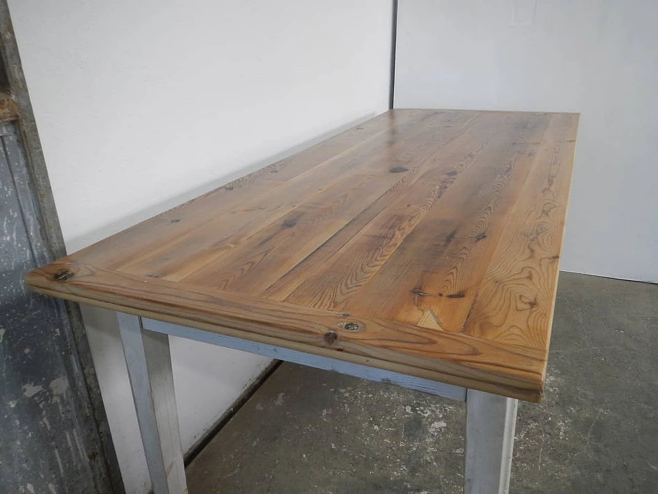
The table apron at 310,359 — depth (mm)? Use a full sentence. The table apron at 310,359 sits 1334 millimetres from the camera.
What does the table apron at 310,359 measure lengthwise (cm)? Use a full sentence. At its longest, the table apron at 310,359 measures roughly 58.0 centimetres.
